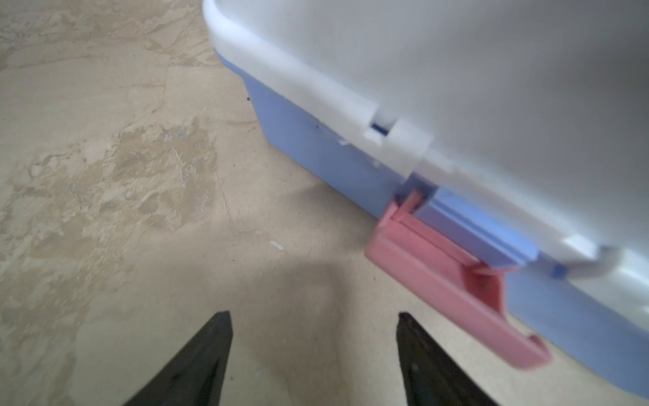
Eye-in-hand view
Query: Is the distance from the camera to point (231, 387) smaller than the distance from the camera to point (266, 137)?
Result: Yes.
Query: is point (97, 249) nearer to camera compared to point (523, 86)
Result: No.
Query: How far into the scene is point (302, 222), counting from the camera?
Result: 14.6 centimeters.
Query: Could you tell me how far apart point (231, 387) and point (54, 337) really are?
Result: 10.3 centimeters.
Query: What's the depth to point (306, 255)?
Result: 13.8 centimeters.
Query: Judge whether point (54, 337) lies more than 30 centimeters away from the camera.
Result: No.
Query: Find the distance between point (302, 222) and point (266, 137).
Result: 5.9 centimeters.
